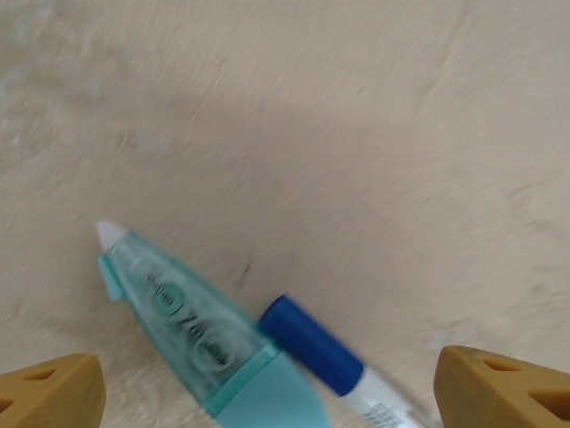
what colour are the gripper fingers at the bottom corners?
orange-yellow
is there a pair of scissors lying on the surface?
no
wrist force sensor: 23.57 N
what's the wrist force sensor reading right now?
the wrist force sensor reads 23.57 N.
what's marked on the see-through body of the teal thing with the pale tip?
dark printed lettering
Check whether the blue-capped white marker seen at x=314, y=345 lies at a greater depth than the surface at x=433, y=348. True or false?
false
